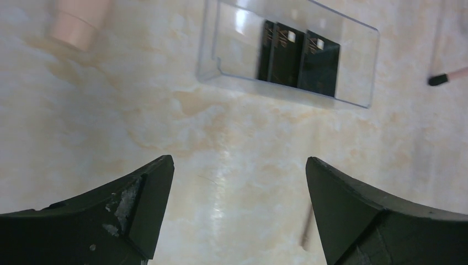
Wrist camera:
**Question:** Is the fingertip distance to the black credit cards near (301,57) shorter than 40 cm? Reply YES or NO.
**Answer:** YES

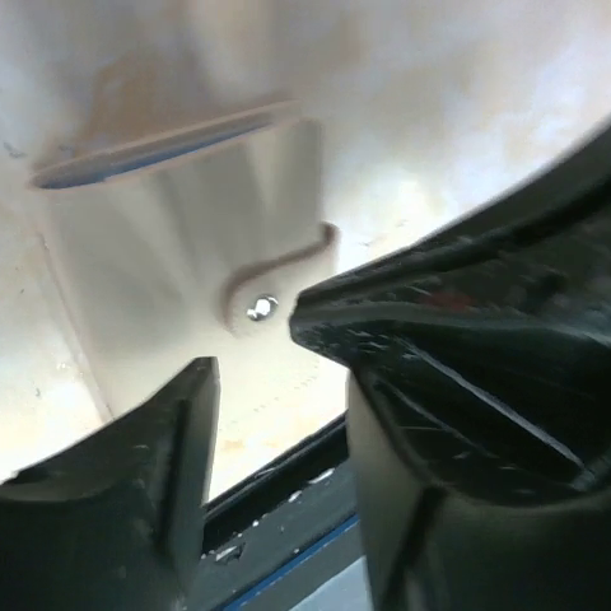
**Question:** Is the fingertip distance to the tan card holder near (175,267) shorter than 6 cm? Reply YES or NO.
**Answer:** YES

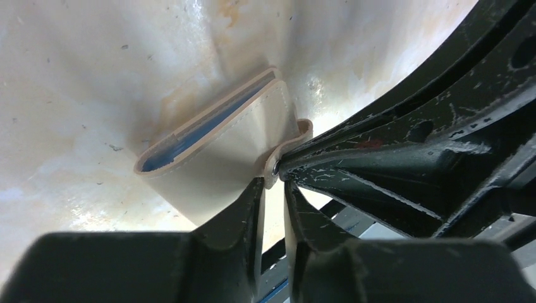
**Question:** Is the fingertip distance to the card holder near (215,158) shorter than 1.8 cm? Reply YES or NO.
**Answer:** NO

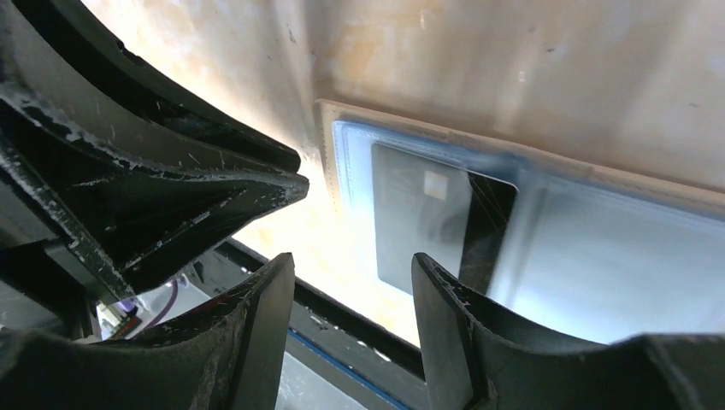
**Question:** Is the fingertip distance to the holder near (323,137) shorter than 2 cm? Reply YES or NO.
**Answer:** NO

